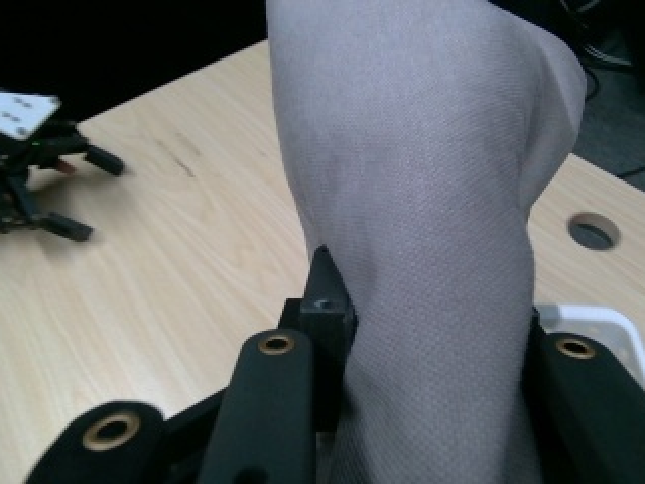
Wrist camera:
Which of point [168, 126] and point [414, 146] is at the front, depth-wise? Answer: point [414, 146]
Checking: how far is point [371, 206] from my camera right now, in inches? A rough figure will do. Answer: 3
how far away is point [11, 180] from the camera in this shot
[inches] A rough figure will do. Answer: 17
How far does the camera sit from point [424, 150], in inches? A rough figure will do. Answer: 3
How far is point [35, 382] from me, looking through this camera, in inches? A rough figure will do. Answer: 15
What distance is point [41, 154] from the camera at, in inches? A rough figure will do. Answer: 18
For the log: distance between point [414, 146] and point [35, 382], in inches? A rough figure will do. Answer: 16
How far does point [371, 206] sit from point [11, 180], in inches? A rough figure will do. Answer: 18
